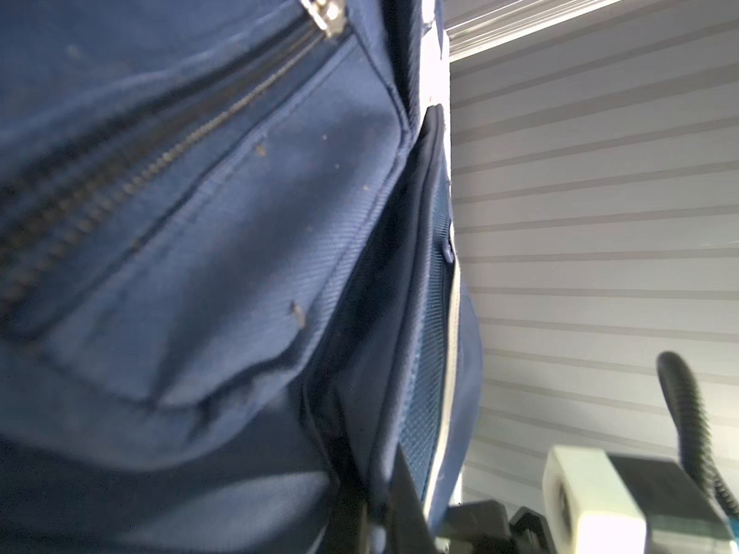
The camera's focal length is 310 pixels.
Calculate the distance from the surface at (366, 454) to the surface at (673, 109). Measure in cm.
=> about 65.6 cm
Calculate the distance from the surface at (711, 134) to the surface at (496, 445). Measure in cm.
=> about 58.6 cm
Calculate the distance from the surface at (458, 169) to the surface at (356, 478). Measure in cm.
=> about 64.1 cm
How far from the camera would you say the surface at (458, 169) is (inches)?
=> about 25.0 in
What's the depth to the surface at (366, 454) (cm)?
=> about 7.8 cm
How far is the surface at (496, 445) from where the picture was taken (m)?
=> about 0.614 m
